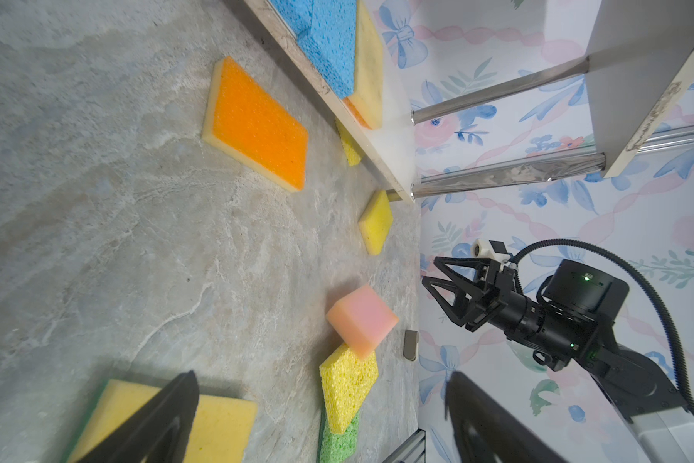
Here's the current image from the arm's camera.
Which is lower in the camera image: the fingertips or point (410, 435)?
Point (410, 435)
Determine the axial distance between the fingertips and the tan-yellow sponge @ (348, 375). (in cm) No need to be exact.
16cm
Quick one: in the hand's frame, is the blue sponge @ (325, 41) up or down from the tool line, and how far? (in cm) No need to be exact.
Up: 13cm
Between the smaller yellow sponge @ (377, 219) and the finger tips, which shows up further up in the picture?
The smaller yellow sponge @ (377, 219)
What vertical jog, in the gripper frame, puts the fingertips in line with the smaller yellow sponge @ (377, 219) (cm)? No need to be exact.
Down: 10cm
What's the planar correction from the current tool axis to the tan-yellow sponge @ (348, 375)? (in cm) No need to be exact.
Right: 4cm, down: 20cm
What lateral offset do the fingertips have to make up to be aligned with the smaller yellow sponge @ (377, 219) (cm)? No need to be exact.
Right: 11cm
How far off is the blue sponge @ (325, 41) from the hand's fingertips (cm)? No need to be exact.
26cm
